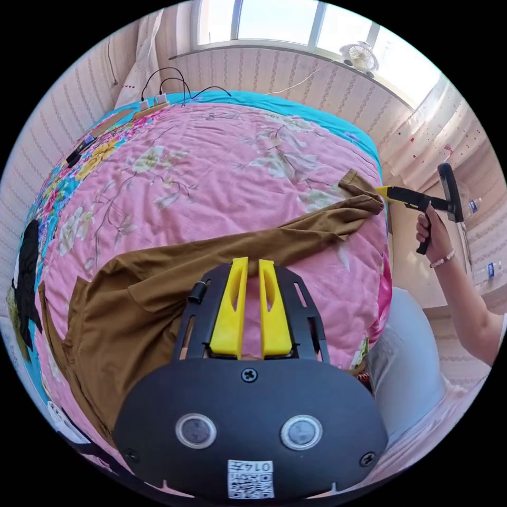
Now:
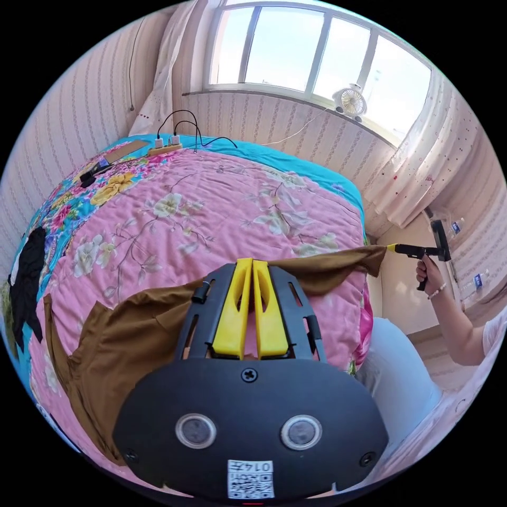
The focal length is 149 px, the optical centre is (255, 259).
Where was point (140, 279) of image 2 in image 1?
[116, 243]
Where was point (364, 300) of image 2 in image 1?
[384, 265]
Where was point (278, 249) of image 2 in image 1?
[279, 195]
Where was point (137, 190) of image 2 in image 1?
[118, 153]
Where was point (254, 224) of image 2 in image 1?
[249, 168]
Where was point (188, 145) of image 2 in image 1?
[176, 101]
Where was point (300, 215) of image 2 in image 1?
[308, 159]
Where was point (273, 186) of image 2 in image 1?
[274, 128]
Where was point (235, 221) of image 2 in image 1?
[226, 165]
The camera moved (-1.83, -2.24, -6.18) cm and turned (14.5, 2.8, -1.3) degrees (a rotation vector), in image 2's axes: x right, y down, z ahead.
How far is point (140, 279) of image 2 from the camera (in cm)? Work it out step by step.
Match in image 1: (116, 243)
Lens distortion: too large to triangulate
Estimated depth: about 23.0 cm
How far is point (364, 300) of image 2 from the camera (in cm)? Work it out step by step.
Match in image 1: (384, 265)
Lens distortion: too large to triangulate
Estimated depth: about 29.3 cm
